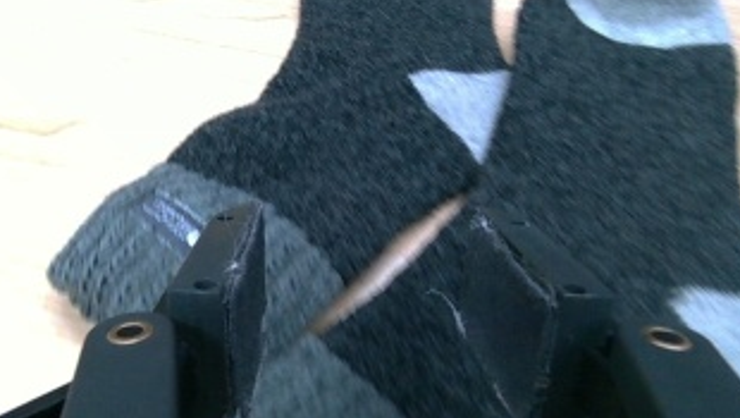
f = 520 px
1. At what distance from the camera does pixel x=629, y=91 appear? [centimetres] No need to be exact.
roughly 21 cm
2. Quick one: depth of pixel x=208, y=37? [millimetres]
roughly 243 mm
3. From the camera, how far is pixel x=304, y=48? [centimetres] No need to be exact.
roughly 23 cm
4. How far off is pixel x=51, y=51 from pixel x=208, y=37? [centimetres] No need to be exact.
roughly 7 cm
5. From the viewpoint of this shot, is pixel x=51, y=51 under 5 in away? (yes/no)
no
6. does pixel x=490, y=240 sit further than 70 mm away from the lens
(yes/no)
yes
